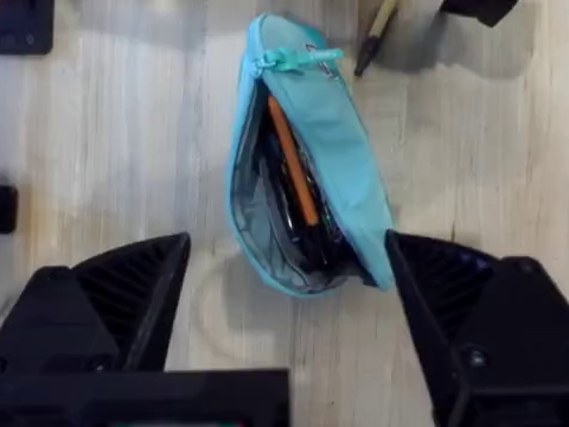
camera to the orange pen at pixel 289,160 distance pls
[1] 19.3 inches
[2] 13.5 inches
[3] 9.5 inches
2
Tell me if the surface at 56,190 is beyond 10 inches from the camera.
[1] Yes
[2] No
1
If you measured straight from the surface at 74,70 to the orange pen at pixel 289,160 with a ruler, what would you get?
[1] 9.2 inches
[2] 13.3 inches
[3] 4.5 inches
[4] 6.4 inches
1
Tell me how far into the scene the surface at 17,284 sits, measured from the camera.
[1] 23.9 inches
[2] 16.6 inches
2
